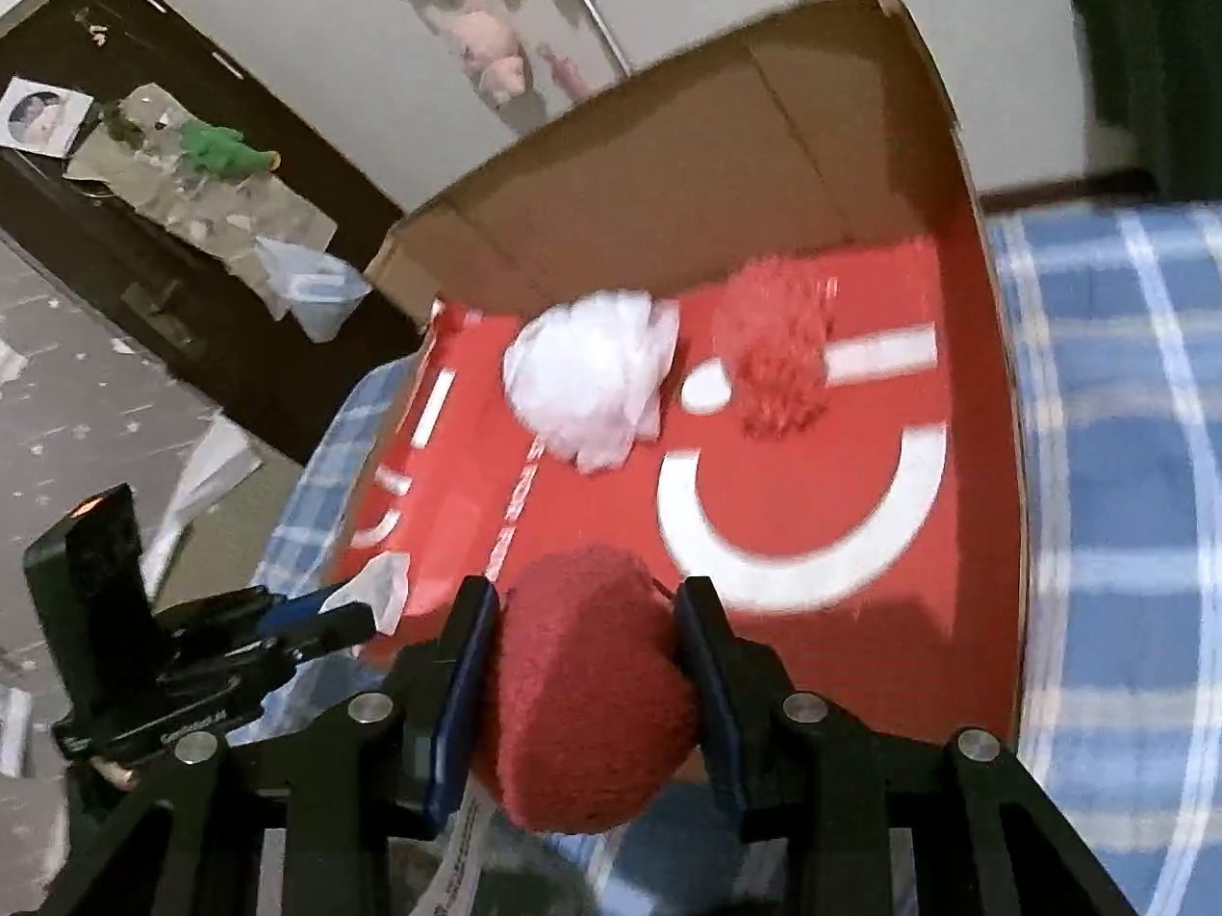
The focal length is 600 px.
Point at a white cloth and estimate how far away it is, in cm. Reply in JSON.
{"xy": [381, 585], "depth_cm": 25.3}
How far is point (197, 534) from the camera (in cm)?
110.9
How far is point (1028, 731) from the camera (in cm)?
13.1
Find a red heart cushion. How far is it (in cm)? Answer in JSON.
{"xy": [588, 696], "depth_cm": 8.7}
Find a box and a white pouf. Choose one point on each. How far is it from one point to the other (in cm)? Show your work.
Box: at (684, 157), depth ≈ 27.4 cm
White pouf: at (593, 383), depth ≈ 28.3 cm
Difference across the image ≈ 12.5 cm
Depth difference = 28.3 - 27.4 = 0.9 cm
Straight-line distance = √(difference across the image² + depth difference²) = √(12.5² + 0.9²) = 12.5 cm
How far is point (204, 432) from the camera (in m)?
1.168
